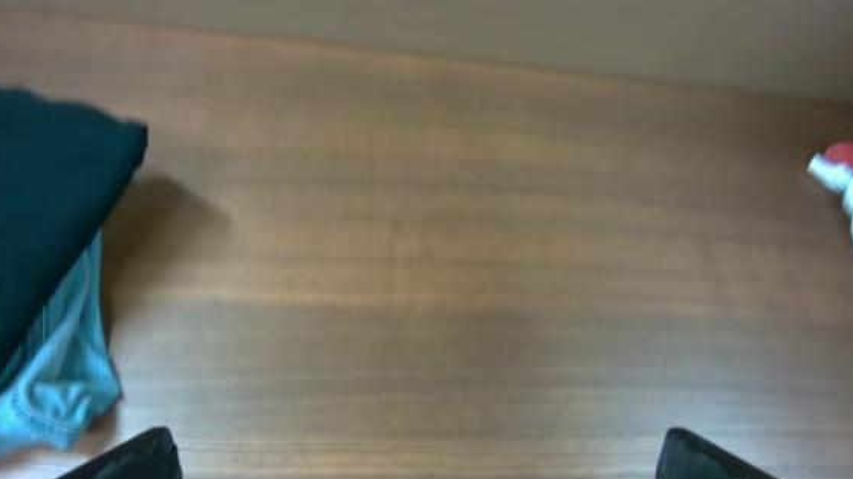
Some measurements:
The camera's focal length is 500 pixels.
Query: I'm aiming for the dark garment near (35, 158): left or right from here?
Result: left
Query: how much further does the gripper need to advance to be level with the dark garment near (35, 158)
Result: 301 mm
